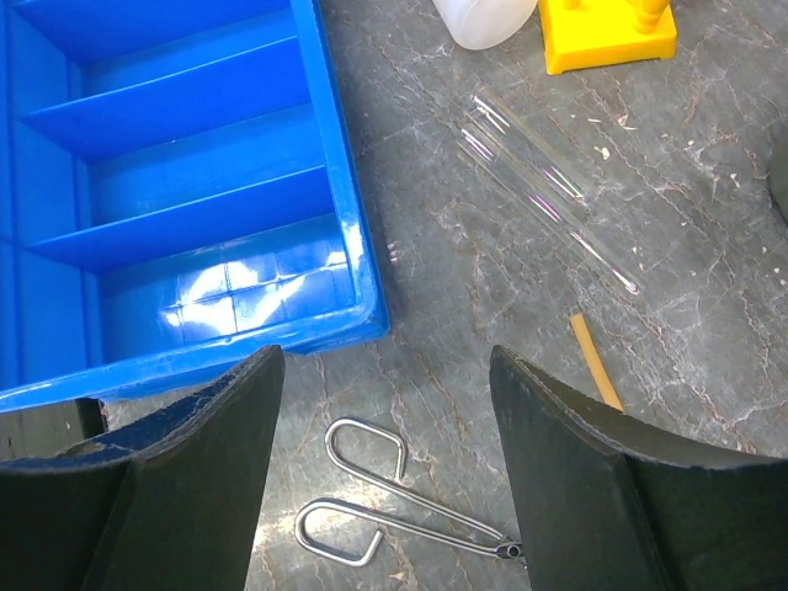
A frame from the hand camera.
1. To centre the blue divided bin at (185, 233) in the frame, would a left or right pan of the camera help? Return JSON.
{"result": "left"}
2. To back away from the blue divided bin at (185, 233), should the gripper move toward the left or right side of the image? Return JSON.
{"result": "right"}
